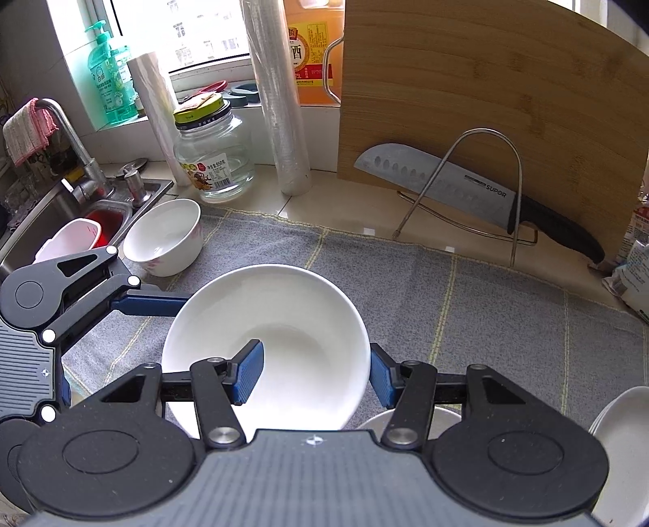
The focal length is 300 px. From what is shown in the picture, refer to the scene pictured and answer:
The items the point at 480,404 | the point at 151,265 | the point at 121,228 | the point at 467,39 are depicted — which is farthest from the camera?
the point at 121,228

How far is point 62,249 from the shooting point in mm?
444

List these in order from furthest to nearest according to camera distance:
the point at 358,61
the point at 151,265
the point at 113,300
the point at 151,265, the point at 358,61, the point at 113,300

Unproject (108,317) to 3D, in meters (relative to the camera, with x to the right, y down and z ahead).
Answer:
(-0.263, 0.051, 0.320)

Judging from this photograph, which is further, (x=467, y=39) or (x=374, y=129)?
(x=374, y=129)

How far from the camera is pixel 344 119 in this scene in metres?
0.292

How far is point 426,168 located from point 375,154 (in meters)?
0.056

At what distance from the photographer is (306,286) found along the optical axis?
0.162 metres

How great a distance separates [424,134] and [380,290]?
0.544 feet

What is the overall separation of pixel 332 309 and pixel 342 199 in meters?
0.271

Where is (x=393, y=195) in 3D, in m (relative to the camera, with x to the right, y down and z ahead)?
(0.108, -0.111, 0.390)

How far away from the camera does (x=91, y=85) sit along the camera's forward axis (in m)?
0.467

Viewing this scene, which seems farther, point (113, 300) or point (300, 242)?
point (300, 242)

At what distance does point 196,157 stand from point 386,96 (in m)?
0.257

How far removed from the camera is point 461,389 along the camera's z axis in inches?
3.25

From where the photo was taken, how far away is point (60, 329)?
10.8 centimetres

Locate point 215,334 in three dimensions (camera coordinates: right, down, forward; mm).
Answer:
(-56, 32, 164)

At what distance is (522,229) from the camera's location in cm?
26.9

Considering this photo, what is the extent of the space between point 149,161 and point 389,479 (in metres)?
0.730

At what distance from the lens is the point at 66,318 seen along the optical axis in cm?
11.4

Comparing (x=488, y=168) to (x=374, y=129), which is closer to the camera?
(x=488, y=168)

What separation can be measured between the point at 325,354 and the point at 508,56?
0.306 m

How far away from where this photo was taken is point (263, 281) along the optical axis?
0.168 meters
